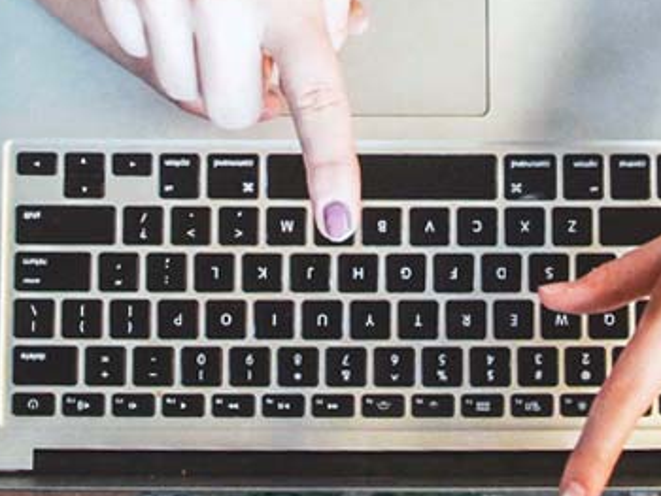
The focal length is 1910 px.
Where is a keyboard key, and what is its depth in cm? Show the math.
Pixel: (399, 176)
Opposite edges: (269, 176), (495, 176)
Size in the image = 495 - 269 = 226 px
Physical size ≈ 8.9 cm
Distance = focal length * physical size / size in the image = 1910 * 8.9 / 226 = 75.2 cm
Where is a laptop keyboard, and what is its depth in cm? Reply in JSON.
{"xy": [310, 304], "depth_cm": 74.7}
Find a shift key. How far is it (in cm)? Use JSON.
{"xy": [639, 223], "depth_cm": 75.2}
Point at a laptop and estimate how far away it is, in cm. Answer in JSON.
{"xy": [354, 340], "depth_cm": 74.7}
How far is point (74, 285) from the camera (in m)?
0.745
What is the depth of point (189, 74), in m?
0.694
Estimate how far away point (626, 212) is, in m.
0.752
